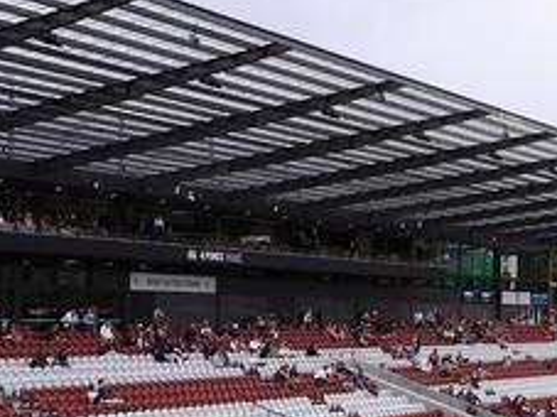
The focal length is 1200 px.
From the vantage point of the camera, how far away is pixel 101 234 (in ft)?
167

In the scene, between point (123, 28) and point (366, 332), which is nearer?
point (123, 28)

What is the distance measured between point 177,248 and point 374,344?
43.2ft

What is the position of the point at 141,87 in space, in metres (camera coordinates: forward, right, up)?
(37.11, -4.24, 3.73)

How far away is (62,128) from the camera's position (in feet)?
140

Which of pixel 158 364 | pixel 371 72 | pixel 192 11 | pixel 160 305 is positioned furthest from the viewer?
pixel 160 305

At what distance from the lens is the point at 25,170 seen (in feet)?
157

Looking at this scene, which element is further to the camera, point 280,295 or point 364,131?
point 280,295

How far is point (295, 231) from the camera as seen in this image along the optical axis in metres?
64.5

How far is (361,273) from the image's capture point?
64.7 metres

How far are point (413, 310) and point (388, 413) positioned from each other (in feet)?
80.5

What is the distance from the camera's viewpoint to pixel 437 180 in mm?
56939

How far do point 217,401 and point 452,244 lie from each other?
3892 cm

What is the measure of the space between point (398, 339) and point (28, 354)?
1061 inches

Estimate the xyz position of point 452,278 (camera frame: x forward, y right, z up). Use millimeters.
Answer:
(78472, 11283, -4568)

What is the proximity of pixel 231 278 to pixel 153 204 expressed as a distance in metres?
6.59

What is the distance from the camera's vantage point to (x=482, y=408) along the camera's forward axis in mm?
53502

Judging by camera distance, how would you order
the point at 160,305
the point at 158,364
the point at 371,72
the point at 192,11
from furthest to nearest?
1. the point at 160,305
2. the point at 158,364
3. the point at 371,72
4. the point at 192,11

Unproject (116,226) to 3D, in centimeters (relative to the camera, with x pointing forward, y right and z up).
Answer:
(5304, -719, -82)

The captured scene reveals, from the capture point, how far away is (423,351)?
6328 cm

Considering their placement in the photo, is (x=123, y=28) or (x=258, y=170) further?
(x=258, y=170)

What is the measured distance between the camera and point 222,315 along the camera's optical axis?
5898cm

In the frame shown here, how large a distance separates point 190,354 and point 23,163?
33.6 ft
